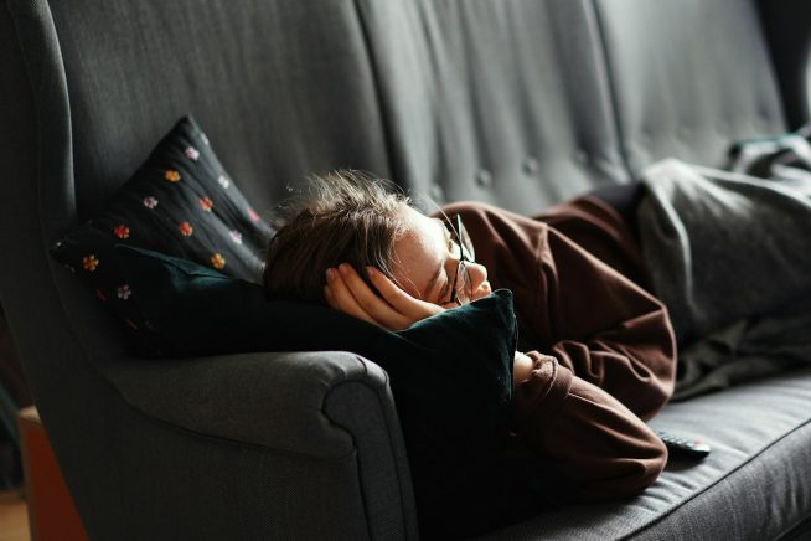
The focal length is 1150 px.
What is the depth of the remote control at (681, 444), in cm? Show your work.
Opposite edges: (658, 435), (711, 448)
Actual size across the line of sight: about 6.9 cm
Size in pixels = sqrt((711 - 658)^2 + (448 - 435)^2) = 55 px
Depth = focal length * actual size / size in pixels = 1150 * 6.9 / 55 = 144.3 cm
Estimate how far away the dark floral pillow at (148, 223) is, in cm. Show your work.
Opposite edges: (109, 312), (240, 190)
Actual size across the line of sight: about 22.9 cm
Size in pixels = sqrt((240 - 109)^2 + (312 - 190)^2) = 179 px
Depth = focal length * actual size / size in pixels = 1150 * 22.9 / 179 = 147.1 cm
